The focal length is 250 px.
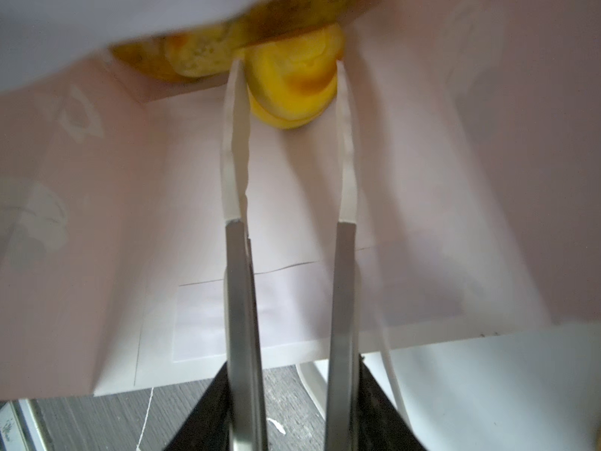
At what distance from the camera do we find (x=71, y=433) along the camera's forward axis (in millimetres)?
210

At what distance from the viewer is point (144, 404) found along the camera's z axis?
0.199 m

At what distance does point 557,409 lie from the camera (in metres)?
0.141

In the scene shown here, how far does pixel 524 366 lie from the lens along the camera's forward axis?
5.77 inches

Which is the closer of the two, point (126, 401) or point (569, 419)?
point (569, 419)

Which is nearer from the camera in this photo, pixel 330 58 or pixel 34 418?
pixel 330 58

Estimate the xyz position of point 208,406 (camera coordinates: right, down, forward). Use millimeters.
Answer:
(-26, 47, 69)

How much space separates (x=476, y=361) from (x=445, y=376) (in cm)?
2.0

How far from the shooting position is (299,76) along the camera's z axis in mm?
135

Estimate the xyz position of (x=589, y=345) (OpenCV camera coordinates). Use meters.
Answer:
(0.159, 0.062, 0.142)

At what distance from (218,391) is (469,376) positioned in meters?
0.152

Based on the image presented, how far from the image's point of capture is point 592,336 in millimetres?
142

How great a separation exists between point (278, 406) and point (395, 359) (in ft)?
0.285

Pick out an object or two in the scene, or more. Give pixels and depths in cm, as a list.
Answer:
- yellow croissant (293, 96): 13.8 cm

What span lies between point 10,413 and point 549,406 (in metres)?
0.424

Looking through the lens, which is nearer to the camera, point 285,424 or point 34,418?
point 285,424

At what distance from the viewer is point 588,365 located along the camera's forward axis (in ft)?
0.461

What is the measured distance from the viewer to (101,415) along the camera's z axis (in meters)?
0.207
